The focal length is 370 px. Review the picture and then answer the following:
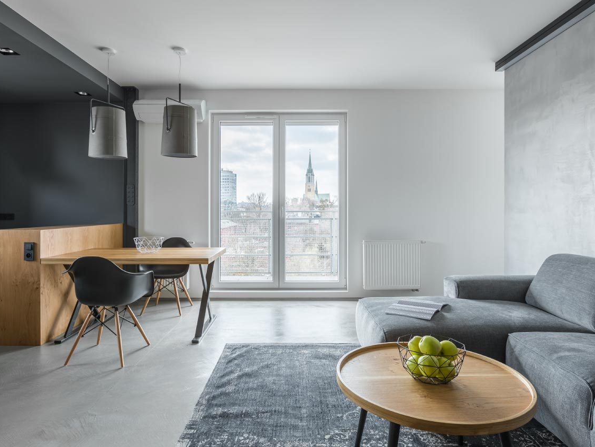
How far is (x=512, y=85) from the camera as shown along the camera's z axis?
363 centimetres

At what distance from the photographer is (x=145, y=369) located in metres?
2.65

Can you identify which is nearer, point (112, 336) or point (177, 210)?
point (112, 336)

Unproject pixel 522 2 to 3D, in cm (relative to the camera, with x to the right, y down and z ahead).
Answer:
(171, -168, 276)

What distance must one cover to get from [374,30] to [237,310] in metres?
3.15

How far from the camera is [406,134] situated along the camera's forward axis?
4.72m

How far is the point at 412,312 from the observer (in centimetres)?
232

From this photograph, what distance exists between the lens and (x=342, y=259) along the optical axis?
4.83 meters

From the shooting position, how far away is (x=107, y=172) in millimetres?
4731

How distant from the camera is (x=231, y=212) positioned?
4891mm

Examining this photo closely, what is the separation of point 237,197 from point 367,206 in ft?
5.58

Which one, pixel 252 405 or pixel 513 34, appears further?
pixel 513 34

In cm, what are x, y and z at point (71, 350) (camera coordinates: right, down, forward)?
(-165, 93, 275)

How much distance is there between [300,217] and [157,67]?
7.82 ft

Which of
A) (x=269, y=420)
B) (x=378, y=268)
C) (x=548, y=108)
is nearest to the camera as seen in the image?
(x=269, y=420)

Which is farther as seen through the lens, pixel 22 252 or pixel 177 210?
pixel 177 210

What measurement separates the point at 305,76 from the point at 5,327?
3.77 meters

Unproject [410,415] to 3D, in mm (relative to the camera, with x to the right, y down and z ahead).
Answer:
(365, 617, 1181)

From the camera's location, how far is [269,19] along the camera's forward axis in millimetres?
3018

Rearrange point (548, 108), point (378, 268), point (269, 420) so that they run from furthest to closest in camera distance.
point (378, 268), point (548, 108), point (269, 420)

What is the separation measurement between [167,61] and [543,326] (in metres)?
4.02

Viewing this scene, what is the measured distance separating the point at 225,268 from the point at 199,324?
1.67 metres

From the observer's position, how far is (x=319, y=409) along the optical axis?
207 centimetres
